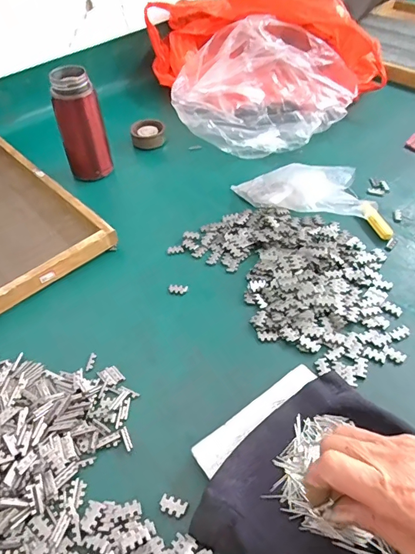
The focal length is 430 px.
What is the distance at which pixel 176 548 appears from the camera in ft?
1.065

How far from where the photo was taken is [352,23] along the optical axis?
0.780 metres

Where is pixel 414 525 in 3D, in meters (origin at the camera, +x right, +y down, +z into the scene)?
(0.120, 0.144, 0.248)

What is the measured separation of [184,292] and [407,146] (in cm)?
45.9

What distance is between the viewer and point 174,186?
677 mm

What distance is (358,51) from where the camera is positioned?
795 millimetres

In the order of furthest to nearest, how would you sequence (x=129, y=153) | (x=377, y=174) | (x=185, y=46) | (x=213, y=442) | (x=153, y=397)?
(x=185, y=46) → (x=129, y=153) → (x=377, y=174) → (x=153, y=397) → (x=213, y=442)

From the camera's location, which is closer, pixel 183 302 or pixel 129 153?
pixel 183 302

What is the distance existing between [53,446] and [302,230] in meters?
0.378

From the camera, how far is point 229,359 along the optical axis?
44.5cm

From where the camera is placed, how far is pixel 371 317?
0.463 m

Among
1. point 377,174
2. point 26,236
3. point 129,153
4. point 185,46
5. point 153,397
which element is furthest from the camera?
point 185,46

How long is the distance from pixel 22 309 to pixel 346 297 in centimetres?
38.3

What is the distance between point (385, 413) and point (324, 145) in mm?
486

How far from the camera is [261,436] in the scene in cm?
37.2

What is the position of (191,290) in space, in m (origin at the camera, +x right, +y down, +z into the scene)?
(-0.019, 0.016, 0.510)

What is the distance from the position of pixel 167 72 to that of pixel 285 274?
0.562 metres

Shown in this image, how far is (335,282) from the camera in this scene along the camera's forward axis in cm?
49.8

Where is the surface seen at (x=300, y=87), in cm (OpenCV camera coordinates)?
(16.2, -33.1, 74.8)

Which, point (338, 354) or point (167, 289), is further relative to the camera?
point (167, 289)

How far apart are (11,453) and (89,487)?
0.074 metres

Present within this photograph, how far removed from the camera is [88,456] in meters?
0.377

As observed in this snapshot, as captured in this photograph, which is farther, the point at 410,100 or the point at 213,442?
the point at 410,100
